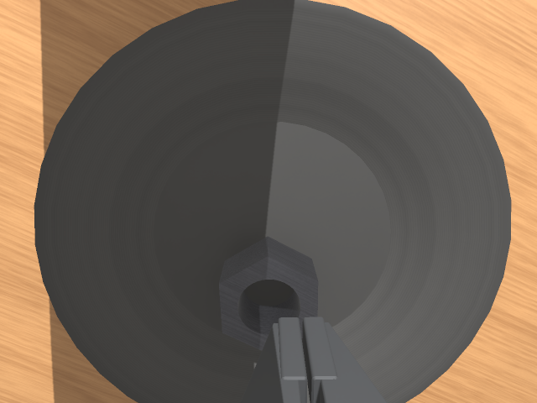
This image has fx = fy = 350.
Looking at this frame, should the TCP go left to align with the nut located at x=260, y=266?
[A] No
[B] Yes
[B] Yes
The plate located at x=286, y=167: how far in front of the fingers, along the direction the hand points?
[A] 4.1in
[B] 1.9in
[B] 1.9in
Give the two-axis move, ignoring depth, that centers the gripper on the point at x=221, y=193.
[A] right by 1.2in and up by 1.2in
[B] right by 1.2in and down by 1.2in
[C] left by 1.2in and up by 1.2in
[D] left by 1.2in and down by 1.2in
[C] left by 1.2in and up by 1.2in
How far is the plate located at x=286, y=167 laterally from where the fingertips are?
Left by 0.1in
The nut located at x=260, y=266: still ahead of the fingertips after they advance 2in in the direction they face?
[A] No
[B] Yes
[A] No
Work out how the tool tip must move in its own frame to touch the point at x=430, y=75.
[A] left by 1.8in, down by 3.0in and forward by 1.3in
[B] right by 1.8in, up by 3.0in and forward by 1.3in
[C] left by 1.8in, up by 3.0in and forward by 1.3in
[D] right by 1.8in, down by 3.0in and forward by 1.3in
[B] right by 1.8in, up by 3.0in and forward by 1.3in
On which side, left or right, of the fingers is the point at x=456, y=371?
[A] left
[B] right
[B] right
